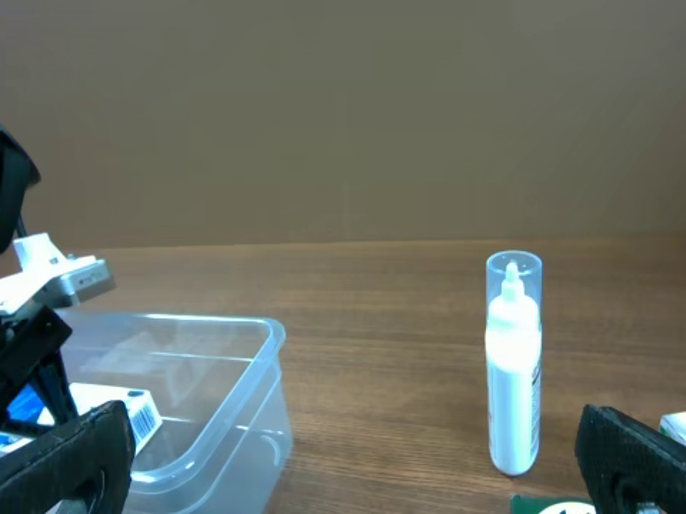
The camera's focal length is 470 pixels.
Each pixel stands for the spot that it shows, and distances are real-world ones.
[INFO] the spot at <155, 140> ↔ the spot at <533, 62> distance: 52.6 centimetres
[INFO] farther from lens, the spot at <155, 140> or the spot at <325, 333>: the spot at <155, 140>
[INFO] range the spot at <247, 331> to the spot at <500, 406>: 16.8 centimetres
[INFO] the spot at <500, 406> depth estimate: 26.5 centimetres
